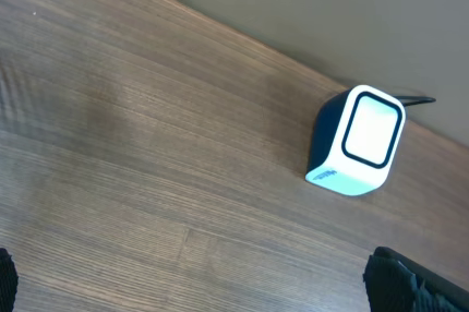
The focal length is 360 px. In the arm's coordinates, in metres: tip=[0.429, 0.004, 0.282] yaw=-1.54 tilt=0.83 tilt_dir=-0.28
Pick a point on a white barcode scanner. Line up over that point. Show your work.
White barcode scanner: at (360, 121)
Where the gripper would land: (99, 261)
Offset right in the image ≈ 0.286 m
Offset up in the image ≈ 0.162 m
Image right, in the arm's axes = (cos(yaw), sin(yaw)) = (cos(-1.54), sin(-1.54)) = (0.031, -1.000)
Image up, in the arm's axes = (-sin(yaw), cos(yaw)) = (1.000, 0.031)
Move = offset right × image right + offset up × image up = 0.286 × (0.031, -1.000) + 0.162 × (1.000, 0.031) = (0.171, -0.281) m
New position = tip + move = (0.429, 0.004) + (0.171, -0.281) = (0.600, -0.277) m
Length of the move = √(0.171² + (-0.281)²) = 0.329 m
Lined up before moving (within 0.02 m)? 0.329 ≥ 0.02, so no
